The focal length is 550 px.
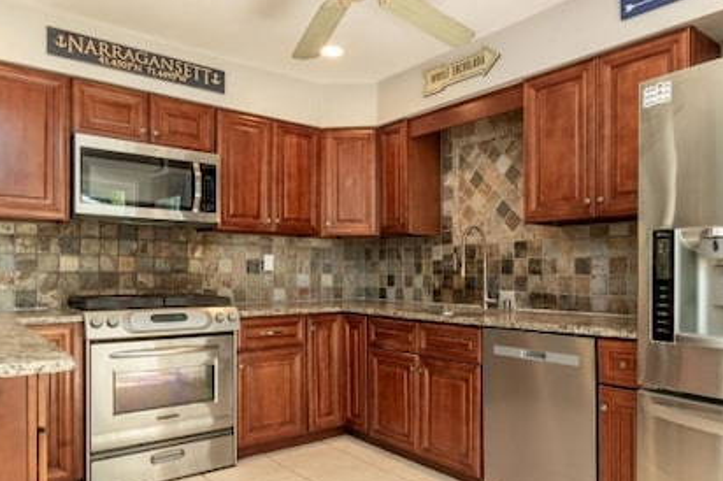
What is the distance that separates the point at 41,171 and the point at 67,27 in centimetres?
80

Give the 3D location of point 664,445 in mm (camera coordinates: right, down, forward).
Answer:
(1066, 719, 1818)

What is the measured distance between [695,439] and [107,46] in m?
3.46

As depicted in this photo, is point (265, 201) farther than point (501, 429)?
Yes

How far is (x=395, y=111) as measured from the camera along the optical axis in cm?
393

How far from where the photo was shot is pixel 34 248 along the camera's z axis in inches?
129

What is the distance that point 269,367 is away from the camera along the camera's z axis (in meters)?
3.44

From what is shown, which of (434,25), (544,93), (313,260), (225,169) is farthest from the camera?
(313,260)

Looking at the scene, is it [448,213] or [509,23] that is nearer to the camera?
[509,23]

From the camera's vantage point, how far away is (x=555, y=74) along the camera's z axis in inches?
112

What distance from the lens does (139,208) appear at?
3261 millimetres

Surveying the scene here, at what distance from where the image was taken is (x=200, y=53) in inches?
142

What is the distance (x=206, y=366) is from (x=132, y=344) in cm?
43

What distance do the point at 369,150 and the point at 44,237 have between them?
2.17m

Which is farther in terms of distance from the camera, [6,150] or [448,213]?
[448,213]

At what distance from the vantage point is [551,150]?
2.84 metres

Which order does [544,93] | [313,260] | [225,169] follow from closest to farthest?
1. [544,93]
2. [225,169]
3. [313,260]

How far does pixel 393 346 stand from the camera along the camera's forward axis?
3338 millimetres

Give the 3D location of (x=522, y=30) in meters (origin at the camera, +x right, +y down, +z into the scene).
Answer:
(0.88, -1.14, 3.01)

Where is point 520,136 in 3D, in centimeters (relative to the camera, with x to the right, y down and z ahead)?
(101, -65, 343)

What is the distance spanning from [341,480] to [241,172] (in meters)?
2.05

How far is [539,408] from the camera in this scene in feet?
8.06

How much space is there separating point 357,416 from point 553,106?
2282 mm
